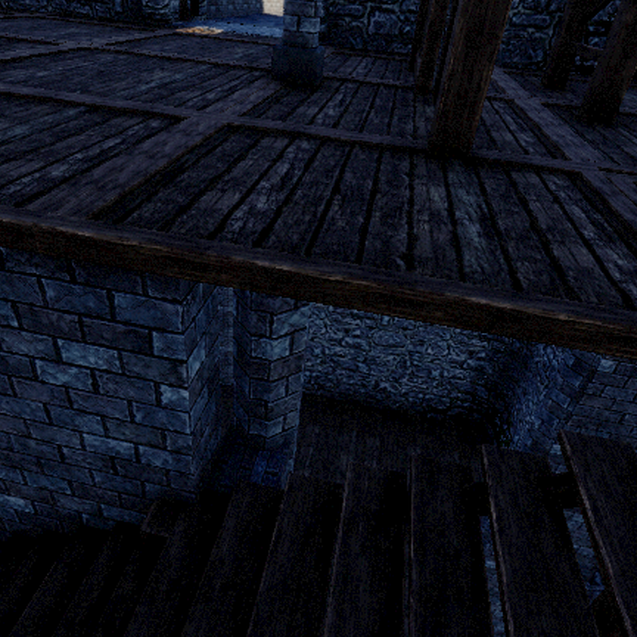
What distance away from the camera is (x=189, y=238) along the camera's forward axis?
203 cm

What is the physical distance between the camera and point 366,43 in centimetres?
949

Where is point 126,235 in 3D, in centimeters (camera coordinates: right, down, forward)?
(-83, -36, 200)

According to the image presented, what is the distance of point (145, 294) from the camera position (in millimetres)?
2226

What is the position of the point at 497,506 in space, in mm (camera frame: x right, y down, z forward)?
(835, 876, 2267)

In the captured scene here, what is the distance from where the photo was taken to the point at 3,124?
10.5 ft

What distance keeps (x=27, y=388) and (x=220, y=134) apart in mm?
2176

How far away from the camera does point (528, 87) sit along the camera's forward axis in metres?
7.04

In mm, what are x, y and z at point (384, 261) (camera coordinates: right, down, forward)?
(290, -256, 2104)

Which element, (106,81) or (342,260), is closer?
(342,260)

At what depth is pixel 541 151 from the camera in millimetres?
3981

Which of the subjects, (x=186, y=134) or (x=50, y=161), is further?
(x=186, y=134)

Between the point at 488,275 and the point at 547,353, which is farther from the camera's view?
the point at 547,353

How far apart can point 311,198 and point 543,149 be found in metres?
2.52

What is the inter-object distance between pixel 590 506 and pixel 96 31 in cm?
970

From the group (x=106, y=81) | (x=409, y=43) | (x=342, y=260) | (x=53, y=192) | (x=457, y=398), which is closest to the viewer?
(x=342, y=260)

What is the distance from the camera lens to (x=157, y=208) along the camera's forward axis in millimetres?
2323

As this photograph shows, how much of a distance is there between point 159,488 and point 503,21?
3.74 meters

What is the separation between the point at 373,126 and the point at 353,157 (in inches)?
40.2

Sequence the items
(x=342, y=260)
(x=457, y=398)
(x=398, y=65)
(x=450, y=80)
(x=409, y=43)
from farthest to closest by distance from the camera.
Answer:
(x=457, y=398), (x=409, y=43), (x=398, y=65), (x=450, y=80), (x=342, y=260)

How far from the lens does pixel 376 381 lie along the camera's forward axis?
14.6m

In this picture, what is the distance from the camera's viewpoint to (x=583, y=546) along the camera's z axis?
7601 millimetres

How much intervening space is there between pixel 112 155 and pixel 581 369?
18.4 ft
